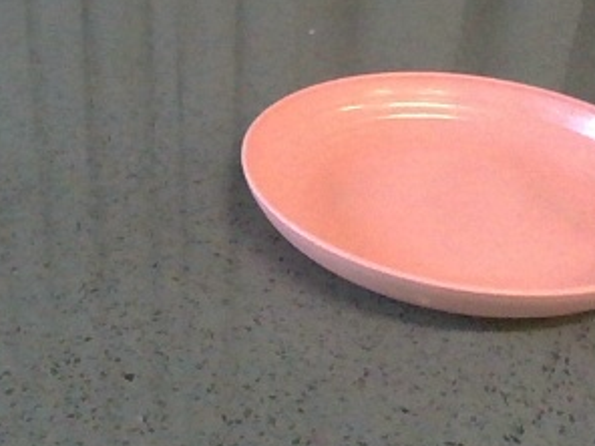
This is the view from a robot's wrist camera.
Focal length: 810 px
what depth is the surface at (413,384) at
27.1 centimetres
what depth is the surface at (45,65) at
50.7 centimetres
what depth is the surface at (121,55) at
53.0 centimetres
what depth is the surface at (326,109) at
41.1 centimetres
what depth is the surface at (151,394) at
25.9 centimetres
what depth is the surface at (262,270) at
32.1 centimetres
